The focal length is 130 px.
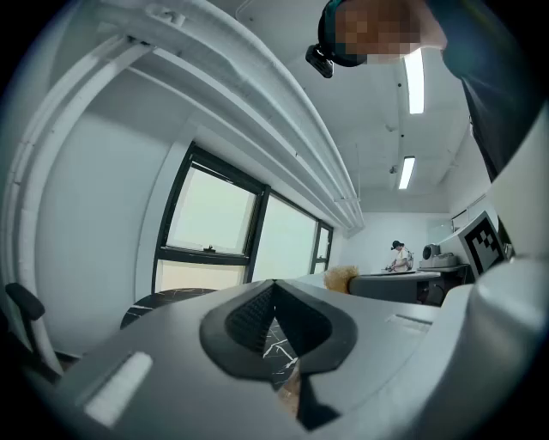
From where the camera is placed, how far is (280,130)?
0.87 m

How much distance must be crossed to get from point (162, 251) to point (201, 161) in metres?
0.77

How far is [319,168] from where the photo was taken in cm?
126.1

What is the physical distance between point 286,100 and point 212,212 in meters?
1.06

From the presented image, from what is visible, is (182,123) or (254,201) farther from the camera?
(254,201)

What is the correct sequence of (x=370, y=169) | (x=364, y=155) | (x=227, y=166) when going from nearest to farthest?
(x=227, y=166)
(x=364, y=155)
(x=370, y=169)

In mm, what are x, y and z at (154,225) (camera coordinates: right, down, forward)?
(-623, 46, 537)

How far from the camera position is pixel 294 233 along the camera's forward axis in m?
2.06

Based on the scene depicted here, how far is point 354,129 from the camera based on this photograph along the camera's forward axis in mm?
1722

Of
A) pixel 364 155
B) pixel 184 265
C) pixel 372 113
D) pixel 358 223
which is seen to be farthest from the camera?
pixel 358 223

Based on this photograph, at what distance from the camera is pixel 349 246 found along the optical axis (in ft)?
10.95

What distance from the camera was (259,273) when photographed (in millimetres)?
1508

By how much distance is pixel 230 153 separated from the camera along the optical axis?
3.211ft

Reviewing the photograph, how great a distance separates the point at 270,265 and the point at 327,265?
6.898 feet

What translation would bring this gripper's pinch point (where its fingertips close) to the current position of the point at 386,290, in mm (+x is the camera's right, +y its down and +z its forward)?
(104, 19, -16)

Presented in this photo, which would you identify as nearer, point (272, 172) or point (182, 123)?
point (182, 123)

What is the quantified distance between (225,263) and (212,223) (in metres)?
0.40

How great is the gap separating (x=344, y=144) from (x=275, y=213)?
1.95 metres

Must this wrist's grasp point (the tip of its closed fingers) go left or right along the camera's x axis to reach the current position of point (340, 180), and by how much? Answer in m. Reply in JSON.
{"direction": "right", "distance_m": 0.805}

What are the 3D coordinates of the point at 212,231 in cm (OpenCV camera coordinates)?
(-57.3, 13.7, 113.7)

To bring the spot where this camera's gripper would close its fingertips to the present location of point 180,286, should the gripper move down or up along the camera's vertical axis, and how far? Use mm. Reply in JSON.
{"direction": "down", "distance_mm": 544}

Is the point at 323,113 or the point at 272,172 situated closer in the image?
the point at 272,172

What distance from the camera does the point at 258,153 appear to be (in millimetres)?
1055

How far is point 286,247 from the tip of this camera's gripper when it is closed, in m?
1.83

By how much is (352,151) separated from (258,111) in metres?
2.36

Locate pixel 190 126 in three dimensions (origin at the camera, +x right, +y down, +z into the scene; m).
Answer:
(-0.520, -0.566, 0.633)

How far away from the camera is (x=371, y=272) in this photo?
9.262 ft
